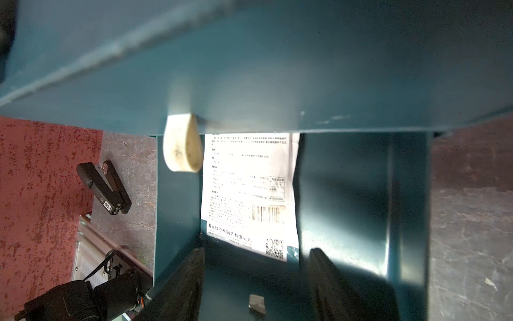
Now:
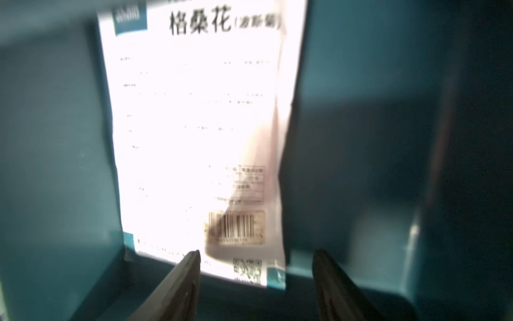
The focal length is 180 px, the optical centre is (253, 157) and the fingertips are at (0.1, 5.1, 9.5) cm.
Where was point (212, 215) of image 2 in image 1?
[254, 207]
